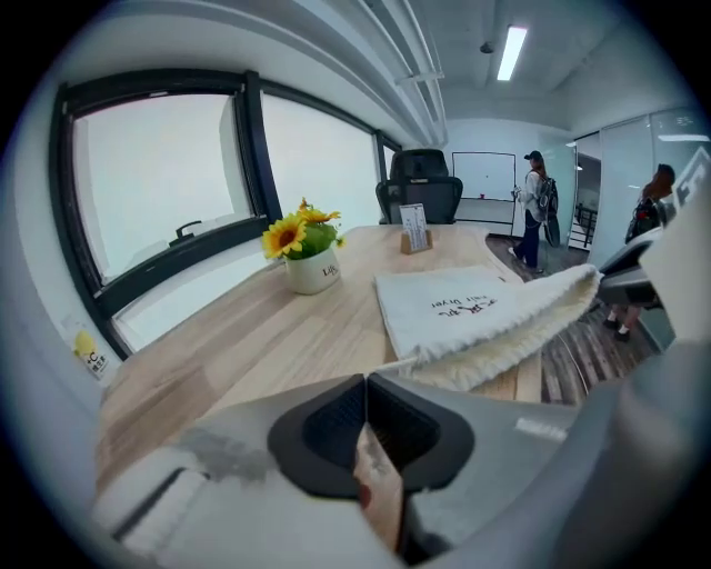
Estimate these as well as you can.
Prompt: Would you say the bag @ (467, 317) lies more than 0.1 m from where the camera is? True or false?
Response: True.

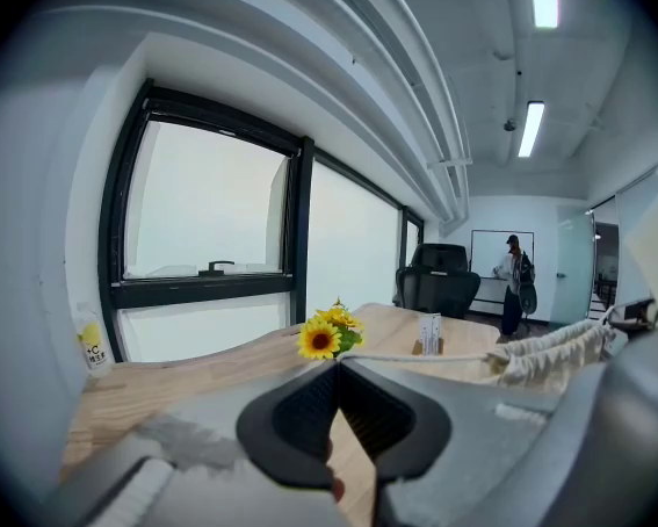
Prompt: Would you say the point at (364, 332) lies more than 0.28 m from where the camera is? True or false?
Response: True.

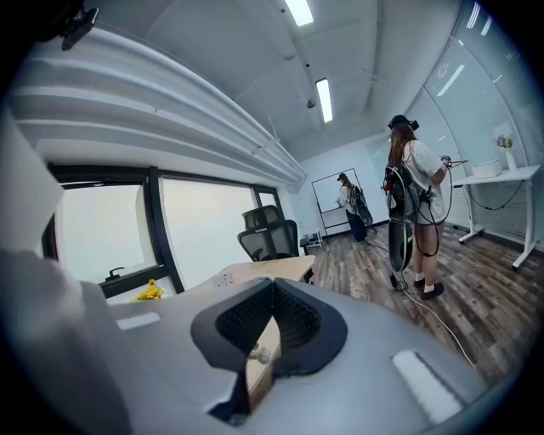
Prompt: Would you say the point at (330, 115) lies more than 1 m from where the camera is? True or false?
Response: True.

